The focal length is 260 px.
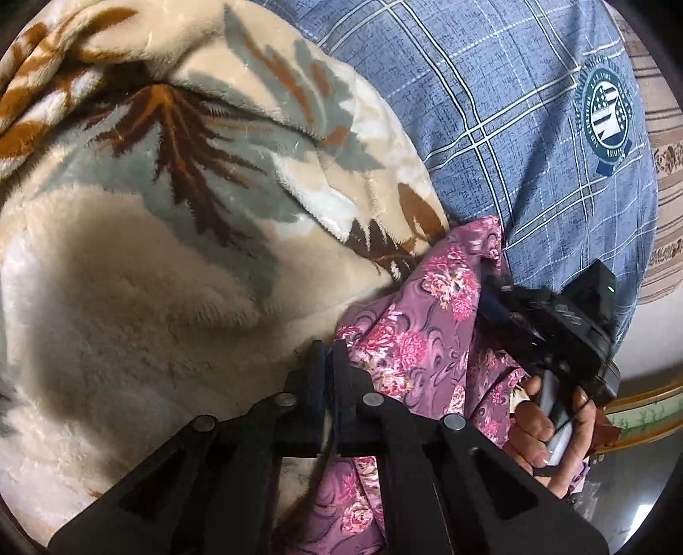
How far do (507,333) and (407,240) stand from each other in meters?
0.141

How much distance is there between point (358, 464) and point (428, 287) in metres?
0.100

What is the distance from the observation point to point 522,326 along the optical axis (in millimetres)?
183

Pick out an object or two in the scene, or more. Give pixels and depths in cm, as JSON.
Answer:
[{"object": "large blue plaid pillow", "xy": [490, 107], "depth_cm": 16.4}, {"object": "fluffy cream blanket", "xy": [128, 278], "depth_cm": 6.7}]

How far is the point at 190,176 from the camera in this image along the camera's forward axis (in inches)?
3.24

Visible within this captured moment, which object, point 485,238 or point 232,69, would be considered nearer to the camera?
point 232,69

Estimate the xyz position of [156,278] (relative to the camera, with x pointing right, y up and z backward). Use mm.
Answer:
(-57, 0, -73)

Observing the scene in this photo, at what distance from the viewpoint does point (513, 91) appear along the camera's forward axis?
0.480ft

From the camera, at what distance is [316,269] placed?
120 millimetres

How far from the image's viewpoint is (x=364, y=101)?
0.160 metres

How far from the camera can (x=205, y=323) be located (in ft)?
0.273

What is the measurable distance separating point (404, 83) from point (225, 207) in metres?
0.183

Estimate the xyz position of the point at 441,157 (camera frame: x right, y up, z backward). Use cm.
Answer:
(10.2, 11.3, -20.7)

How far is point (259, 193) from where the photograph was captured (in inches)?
4.11

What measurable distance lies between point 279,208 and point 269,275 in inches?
1.21

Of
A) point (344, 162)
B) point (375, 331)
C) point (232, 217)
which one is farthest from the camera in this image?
point (344, 162)

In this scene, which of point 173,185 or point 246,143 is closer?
point 173,185

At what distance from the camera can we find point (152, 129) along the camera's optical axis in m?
0.068
